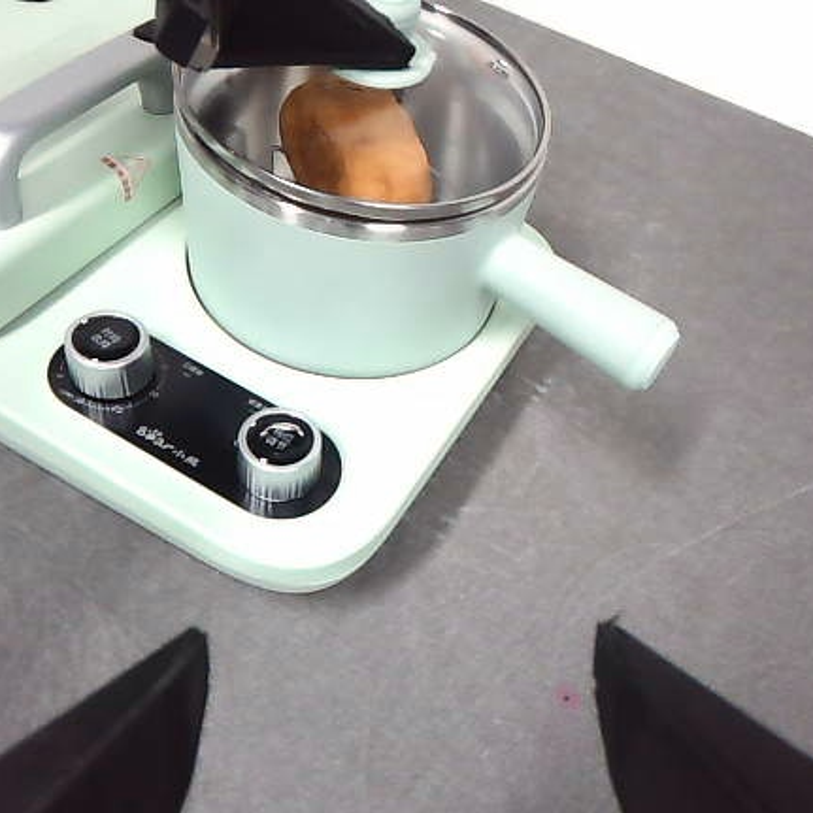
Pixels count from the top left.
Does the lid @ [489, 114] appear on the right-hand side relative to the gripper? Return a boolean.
true
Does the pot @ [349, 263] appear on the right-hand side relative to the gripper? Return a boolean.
false
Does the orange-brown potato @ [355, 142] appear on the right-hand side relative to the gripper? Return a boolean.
false
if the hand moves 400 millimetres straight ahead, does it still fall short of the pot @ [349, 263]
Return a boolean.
false
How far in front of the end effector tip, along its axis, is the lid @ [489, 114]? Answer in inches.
12.2
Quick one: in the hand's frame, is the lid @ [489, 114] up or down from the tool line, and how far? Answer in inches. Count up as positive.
2.9
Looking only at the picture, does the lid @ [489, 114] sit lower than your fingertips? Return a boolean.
false
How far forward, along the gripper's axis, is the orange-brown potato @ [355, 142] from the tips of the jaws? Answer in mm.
273
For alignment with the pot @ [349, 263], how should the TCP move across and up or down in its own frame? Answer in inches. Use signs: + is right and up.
[-0.8, 0.8]
